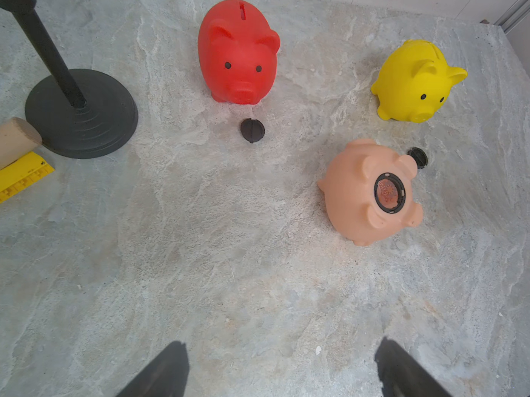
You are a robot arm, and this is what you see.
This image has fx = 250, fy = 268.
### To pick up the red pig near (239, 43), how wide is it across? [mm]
96

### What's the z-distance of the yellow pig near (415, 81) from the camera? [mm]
375

